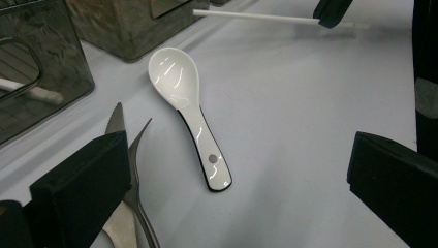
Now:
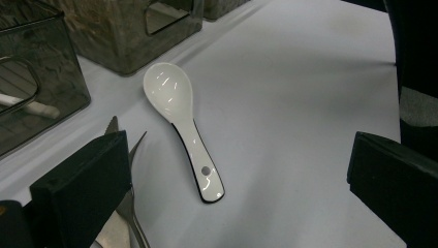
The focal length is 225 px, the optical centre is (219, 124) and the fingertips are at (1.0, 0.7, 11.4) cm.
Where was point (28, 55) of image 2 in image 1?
[28, 37]
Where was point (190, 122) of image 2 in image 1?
[196, 109]
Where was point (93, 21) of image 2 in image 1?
[96, 4]
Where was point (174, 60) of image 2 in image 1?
[180, 45]
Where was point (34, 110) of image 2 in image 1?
[37, 95]
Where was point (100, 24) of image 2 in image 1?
[104, 7]
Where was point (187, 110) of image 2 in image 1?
[193, 96]
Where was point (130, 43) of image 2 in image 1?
[135, 28]
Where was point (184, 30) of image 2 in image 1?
[190, 15]
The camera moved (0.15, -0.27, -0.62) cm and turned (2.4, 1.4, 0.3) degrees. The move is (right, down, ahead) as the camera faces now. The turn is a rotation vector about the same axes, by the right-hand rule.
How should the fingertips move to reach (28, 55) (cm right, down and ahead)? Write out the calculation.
Same point in image 1: (28, 37)
Lens distortion: small
Without the rotation = (28, 37) rotated by (-2.4, -1.4, -0.3) degrees = (21, 47)
Shift in y = 47 − 55 = -8 px, too small to triangulate
Depth ≈ 14.0 cm
Right of the camera = (x − centre x) × depth ÷ focal length = (28 − 219) × 14.0 ÷ 225 = -11.9 cm
Down from the camera = (y − centre y) × depth ÷ focal length = (55 − 124) × 14.0 ÷ 225 = -4.3 cm
From the fingertips = (right, down, depth) − fingertips = (-11.9, -4.3, 14.0) − (1.0, 0.7, 11.4) = (-12.9, -5.0, 2.6) cm
Between the fingers? no
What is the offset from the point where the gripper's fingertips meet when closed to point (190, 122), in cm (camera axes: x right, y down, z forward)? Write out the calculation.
Same point in image 1: (196, 109)
Lens distortion: small
Without the rotation = (196, 109) rotated by (-2.4, -1.4, -0.3) degrees = (190, 119)
Shift in y = 119 − 122 = -3 px, too small to triangulate
Depth ≈ 19.3 cm
Right of the camera = (x − centre x) × depth ÷ focal length = (190 − 219) × 19.3 ÷ 225 = -2.5 cm
Down from the camera = (y − centre y) × depth ÷ focal length = (122 − 124) × 19.3 ÷ 225 = -0.2 cm
From the fingertips = (right, down, depth) − fingertips = (-2.5, -0.2, 19.3) − (1.0, 0.7, 11.4) = (-3.5, -0.9, 7.9) cm
Between the fingers? no
